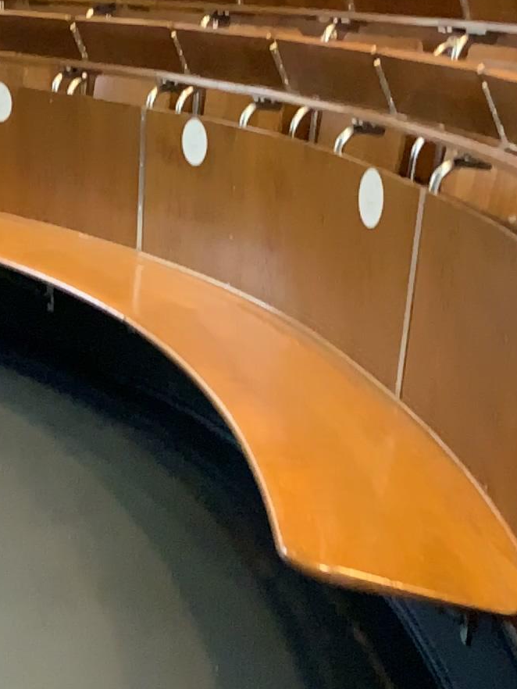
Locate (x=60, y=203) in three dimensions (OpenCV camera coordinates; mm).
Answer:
(-722, -515, 4524)

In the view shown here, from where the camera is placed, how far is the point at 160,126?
4147 millimetres

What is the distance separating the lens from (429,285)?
9.32 feet

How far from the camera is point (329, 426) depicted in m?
2.92

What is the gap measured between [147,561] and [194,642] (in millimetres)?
429

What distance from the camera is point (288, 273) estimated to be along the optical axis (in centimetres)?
355

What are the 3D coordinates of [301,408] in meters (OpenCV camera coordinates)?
(0.10, 0.15, 3.01)

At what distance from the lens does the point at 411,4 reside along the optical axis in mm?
4817

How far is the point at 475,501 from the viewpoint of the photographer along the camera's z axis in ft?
8.18

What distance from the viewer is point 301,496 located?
2.50 metres

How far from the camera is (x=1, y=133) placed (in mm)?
4839

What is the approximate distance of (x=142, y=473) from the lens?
3825mm

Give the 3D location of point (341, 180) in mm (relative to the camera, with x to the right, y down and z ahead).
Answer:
(213, -426, 3284)
